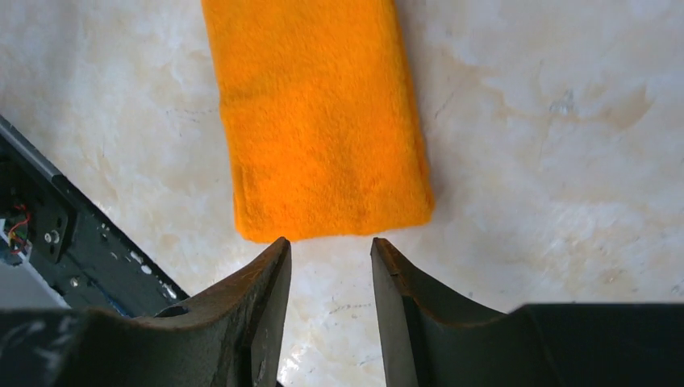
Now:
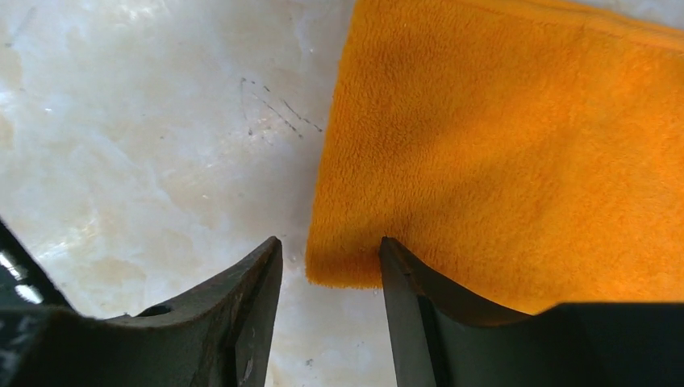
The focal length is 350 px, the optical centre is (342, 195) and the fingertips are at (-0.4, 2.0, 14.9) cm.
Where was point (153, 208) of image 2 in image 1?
[166, 198]
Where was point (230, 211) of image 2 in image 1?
[193, 180]
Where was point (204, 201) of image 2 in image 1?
[180, 180]
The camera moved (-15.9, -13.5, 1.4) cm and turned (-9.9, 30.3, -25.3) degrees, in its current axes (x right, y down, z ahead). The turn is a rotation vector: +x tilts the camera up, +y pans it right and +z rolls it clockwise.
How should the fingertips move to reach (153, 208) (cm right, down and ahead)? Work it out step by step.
Match in image 1: (166, 198)
Lens distortion: small
With the camera's turn undone = (166, 198) rotated by (9.9, -30.3, 25.3) degrees = (-157, -69)
Parallax in x = -157 − 153 = -310 px
Pixels from centre = -157 − 342 = -499 px
Depth = (focal length × move right − pixels from centre × move ahead) ÷ parallax = (350 × (-15.9) − (-499) × 1.4) ÷ (-310) = (-5565 − (-698.6)) ÷ (-310) = -4866.4 ÷ (-310) = 15.7 cm
Right of the camera = (x − centre x) × depth ÷ focal length = (153 − 342) × 15.7 ÷ 350 = -8.5 cm
Down from the camera = (y − centre y) × depth ÷ focal length = (208 − 195) × 15.7 ÷ 350 = 0.6 cm
From the fingertips = (right, down, depth) − fingertips = (-8.5, 0.6, 15.7) − (-0.4, 2.0, 14.9) = (-8.1, -1.4, 0.8) cm
Between the fingers? no
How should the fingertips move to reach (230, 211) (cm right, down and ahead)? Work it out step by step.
Match in image 1: (193, 180)
Lens distortion: small
With the camera's turn undone = (193, 180) rotated by (9.9, -30.3, 25.3) degrees = (-81, -63)
Parallax in x = -81 − 230 = -311 px
Pixels from centre = -81 − 342 = -423 px
Depth = (focal length × move right − pixels from centre × move ahead) ÷ parallax = (350 × (-15.9) − (-423) × 1.4) ÷ (-311) = (-5565 − (-592.2)) ÷ (-311) = -4972.8 ÷ (-311) = 16.0 cm
Right of the camera = (x − centre x) × depth ÷ focal length = (230 − 342) × 16.0 ÷ 350 = -5.1 cm
Down from the camera = (y − centre y) × depth ÷ focal length = (211 − 195) × 16.0 ÷ 350 = 0.7 cm
From the fingertips = (right, down, depth) − fingertips = (-5.1, 0.7, 16.0) − (-0.4, 2.0, 14.9) = (-4.7, -1.3, 1.1) cm
Between the fingers? no
